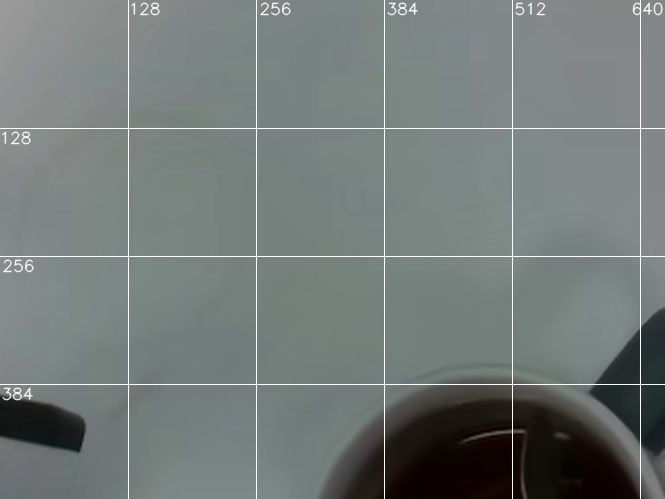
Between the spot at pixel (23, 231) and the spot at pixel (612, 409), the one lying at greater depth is the spot at pixel (23, 231).
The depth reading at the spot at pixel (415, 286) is 37 centimetres.
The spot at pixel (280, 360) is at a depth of 37 centimetres.
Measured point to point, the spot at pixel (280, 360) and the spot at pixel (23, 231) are 10 centimetres apart.
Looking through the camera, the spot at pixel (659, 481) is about 34 centimetres away.
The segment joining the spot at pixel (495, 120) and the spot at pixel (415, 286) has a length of 6 centimetres.
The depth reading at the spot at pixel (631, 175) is 37 centimetres.
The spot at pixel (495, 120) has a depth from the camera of 38 centimetres.
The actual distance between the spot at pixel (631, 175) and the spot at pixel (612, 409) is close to 8 centimetres.
